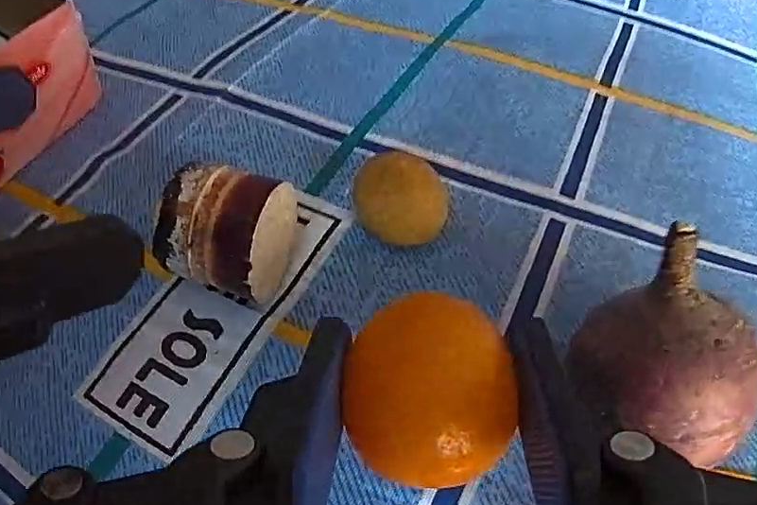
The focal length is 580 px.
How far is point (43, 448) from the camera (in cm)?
11.4
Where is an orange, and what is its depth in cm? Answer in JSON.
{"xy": [426, 392], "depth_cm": 9.9}
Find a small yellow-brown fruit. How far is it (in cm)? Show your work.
Position in the image: (400, 196)
Edge pixels: (352, 198), (447, 198)
Size in pixels = 447 - 352 = 95 px
Actual size ≈ 2.7 cm
Depth = focal length * actual size / size in pixels = 580 * 2.7 / 95 = 16.5 cm
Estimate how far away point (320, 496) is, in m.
0.080
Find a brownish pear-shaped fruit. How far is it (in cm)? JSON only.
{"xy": [662, 358], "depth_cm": 10.6}
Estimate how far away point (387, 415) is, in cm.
9.9
